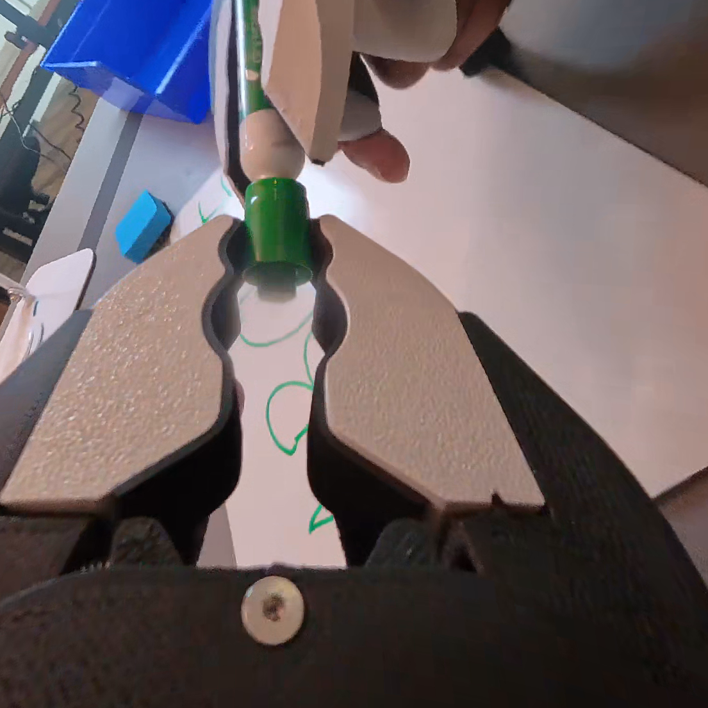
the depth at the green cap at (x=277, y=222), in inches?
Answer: 4.5
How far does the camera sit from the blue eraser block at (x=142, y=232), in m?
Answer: 0.378
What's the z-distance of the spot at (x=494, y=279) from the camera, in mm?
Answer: 213
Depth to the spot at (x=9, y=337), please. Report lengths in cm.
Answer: 50.8
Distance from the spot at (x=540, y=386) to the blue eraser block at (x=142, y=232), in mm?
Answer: 365
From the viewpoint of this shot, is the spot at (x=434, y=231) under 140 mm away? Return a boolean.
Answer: False
